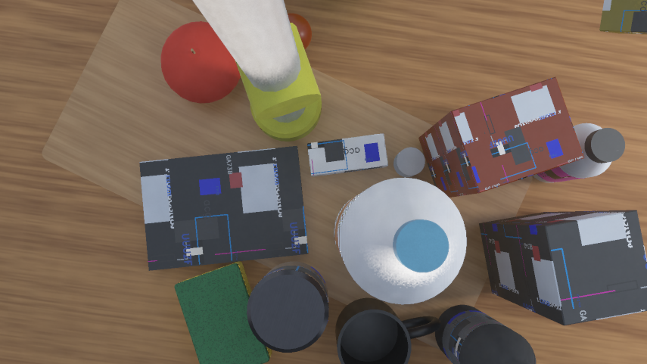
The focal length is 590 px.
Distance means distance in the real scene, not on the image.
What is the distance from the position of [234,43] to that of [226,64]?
0.870 feet

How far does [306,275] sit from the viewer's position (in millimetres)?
537

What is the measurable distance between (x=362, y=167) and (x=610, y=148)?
0.776ft

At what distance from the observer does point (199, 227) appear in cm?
63.5

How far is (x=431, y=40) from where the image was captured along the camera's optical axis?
65.9 cm

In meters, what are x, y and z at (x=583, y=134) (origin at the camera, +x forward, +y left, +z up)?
(0.538, -0.236, 0.043)

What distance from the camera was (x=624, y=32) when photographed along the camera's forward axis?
1.626ft

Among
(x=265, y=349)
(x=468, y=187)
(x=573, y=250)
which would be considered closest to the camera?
(x=573, y=250)

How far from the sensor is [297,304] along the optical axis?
1.744 ft

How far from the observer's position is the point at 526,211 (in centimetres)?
64.8

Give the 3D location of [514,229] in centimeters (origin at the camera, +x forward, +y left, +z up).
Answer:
(52.8, -17.0, -4.2)

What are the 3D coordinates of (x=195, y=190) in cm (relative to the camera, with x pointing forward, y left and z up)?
(63.7, 13.7, -0.9)

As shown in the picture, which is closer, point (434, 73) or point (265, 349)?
point (265, 349)

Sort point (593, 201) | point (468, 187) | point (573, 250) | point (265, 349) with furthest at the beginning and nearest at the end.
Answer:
point (593, 201)
point (265, 349)
point (468, 187)
point (573, 250)

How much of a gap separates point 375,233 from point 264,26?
14.5cm

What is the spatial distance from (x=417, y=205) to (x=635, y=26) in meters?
0.264

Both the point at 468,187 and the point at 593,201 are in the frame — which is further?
the point at 593,201

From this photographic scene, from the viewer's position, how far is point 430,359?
63.9 cm

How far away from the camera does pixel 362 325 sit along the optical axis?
25.01 inches

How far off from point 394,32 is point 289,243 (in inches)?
10.23

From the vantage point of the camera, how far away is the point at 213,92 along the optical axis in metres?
0.598

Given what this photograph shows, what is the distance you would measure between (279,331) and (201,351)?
0.390 feet
